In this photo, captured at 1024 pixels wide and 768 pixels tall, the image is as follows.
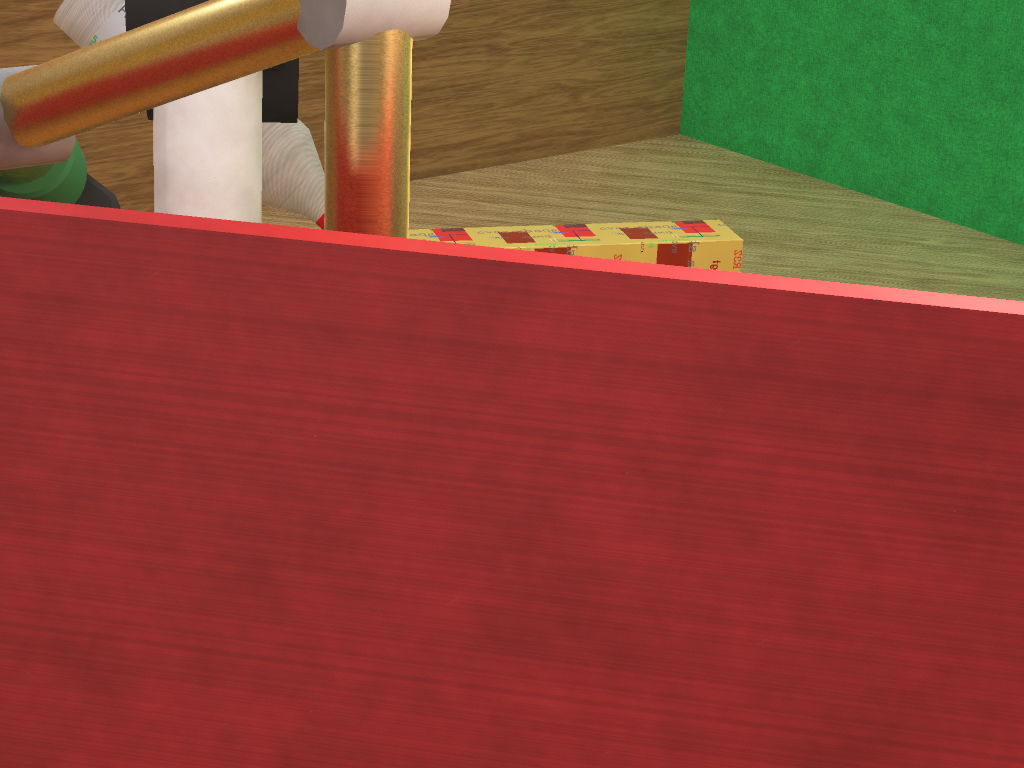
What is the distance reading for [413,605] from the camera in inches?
43.16

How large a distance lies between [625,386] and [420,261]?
0.117 metres

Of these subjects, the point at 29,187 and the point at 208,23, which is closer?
the point at 208,23

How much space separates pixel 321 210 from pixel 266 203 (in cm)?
5.1

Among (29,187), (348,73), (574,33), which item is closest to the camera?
(348,73)

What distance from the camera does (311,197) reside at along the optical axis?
192.7 cm

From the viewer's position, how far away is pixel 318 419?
1.069 meters

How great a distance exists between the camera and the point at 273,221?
5.117 metres

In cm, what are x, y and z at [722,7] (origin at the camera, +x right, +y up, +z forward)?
(58.1, 104.0, 586.4)

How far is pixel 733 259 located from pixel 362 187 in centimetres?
62.5

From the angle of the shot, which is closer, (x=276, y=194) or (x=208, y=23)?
(x=208, y=23)

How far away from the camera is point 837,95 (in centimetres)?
560.3

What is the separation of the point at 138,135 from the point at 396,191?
3930 mm

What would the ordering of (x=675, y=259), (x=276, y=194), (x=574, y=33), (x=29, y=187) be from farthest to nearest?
(x=574, y=33), (x=276, y=194), (x=675, y=259), (x=29, y=187)

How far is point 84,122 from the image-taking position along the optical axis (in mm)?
1203

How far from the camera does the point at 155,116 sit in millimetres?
1635

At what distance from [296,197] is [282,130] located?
0.062 metres

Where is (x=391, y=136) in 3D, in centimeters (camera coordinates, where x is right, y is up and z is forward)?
(-6.3, 12.9, 110.6)

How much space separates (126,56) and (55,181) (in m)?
0.180

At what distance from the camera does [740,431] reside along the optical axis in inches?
40.53

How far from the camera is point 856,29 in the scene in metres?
5.508

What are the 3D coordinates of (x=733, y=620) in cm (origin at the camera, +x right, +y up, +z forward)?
(11.1, -11.9, 106.6)

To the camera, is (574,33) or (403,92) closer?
(403,92)
